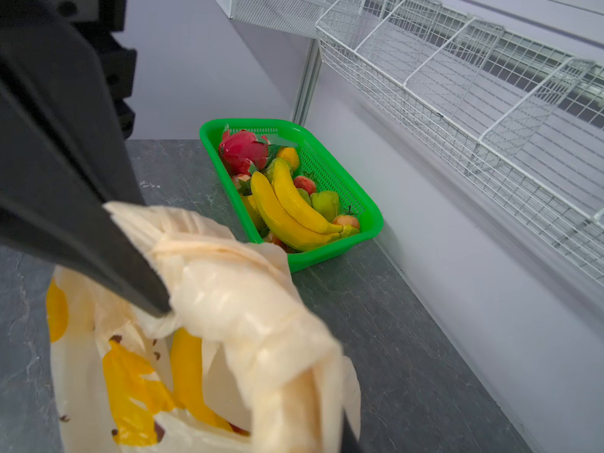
Between point 36,299 and point 316,158, the lens is nearest to point 36,299.
The Euclidean distance from point 585,383 to point 584,386 measures 4 millimeters.
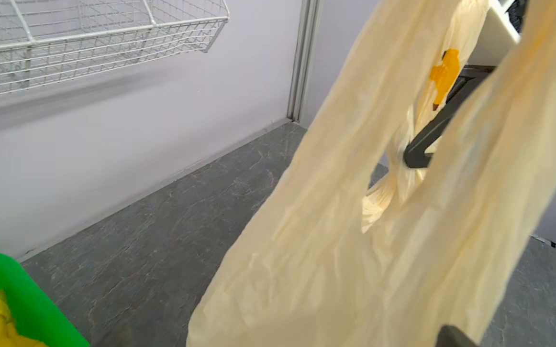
Between point 420,152 and point 206,56, the lens is nearest to point 420,152.
The Euclidean distance from point 420,152 to point 18,122 measures 471 millimeters.
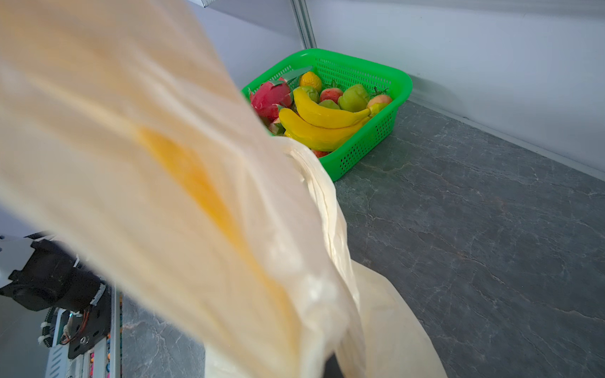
Between point 462,103 and point 391,237, the lens is nearest to point 391,237.
The Euclidean distance from point 391,237 to point 455,240 measures 85 millimeters.
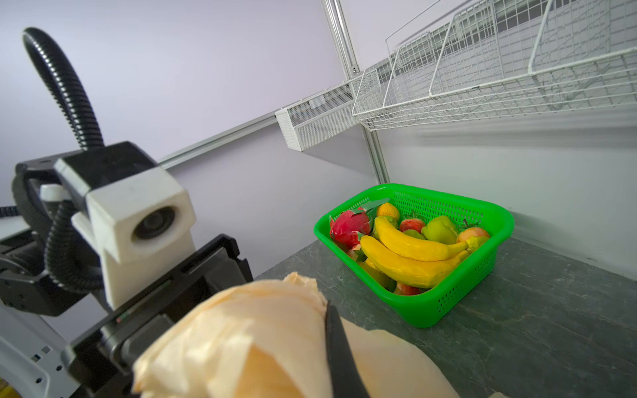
Between point 77,227 and point 569,292, the lens is nearest to point 77,227.
The Euclidean distance from point 408,226 to point 77,227 measures 518 millimeters.
